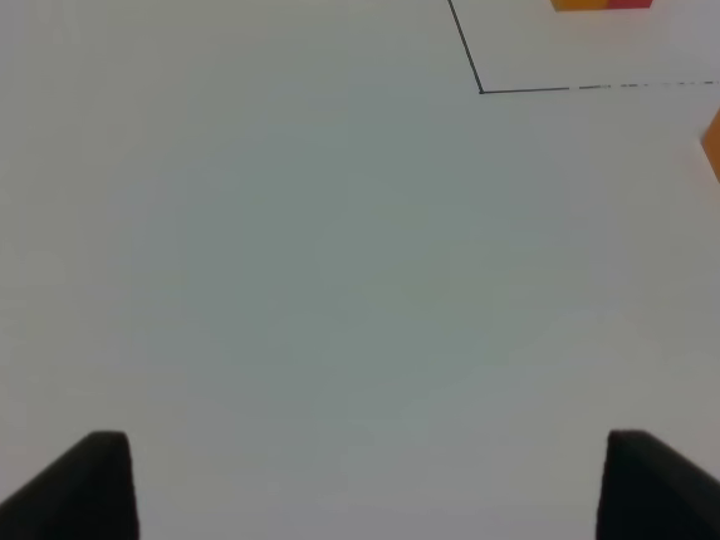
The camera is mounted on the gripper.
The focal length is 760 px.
**Question:** Find the depth of the bare white table at [261, 279]. (Unit: cm)
**Answer:** ~40.9 cm

**Question:** I need to know: is the spot at pixel [179, 433] over 26 cm from the camera? Answer yes or no.
**Answer:** yes

**Question:** distance camera the spot at pixel [375, 467]
(Unit: cm)
**Answer:** ~35.0 cm

**Question:** How far away from the viewer does the spot at pixel [318, 295] sit in cm?
**Answer:** ~40.5 cm

**Question:** Give me the depth of the spot at pixel [500, 304]. (Unit: cm)
**Answer:** ~41.1 cm

**Question:** Give me the depth of the spot at pixel [279, 55]. (Unit: cm)
**Answer:** ~52.5 cm

